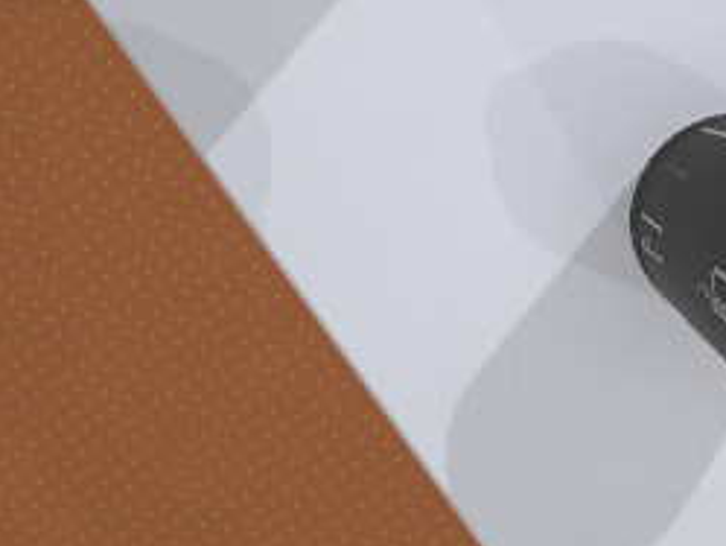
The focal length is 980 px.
Estimate the camera's range to the point at [415, 302]. Round it.
12 inches
does the point at [228, 503] sit further than 100 inches away from the lens
True or false?
False
Between the point at [698, 264] and the point at [193, 100], how much farther out is the latter? Round it.
3 inches
Checking: how far is the point at [193, 100] from the point at [511, 381]? Round it.
5 inches
how far away is the point at [316, 302] from the camera in this shot
Round it.
12 inches
How far do you reckon the point at [415, 302] is from the point at [683, 515]? Round it.
4 inches
Tell me the distance from the viewpoint to the point at [683, 515]. Round it.
12 inches
camera to the point at [511, 381] distance pls
Round it.
12 inches
